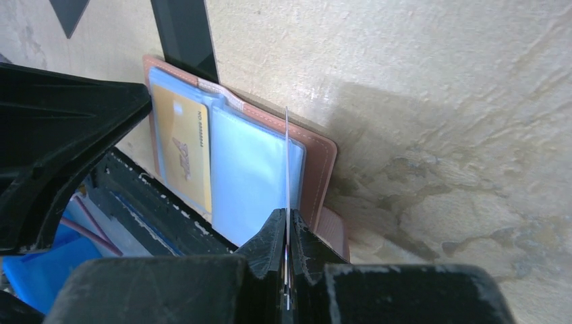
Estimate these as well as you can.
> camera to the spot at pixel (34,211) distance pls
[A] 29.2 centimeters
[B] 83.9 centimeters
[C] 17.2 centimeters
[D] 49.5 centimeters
C
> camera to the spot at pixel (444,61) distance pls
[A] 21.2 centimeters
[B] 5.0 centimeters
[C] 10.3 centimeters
C
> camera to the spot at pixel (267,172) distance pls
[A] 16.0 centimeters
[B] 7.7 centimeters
A
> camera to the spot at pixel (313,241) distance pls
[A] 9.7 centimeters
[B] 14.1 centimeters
A
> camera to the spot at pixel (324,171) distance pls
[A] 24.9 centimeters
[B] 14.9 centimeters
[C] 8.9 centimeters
B
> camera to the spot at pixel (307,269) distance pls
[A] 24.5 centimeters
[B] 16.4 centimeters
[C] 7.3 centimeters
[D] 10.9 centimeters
C
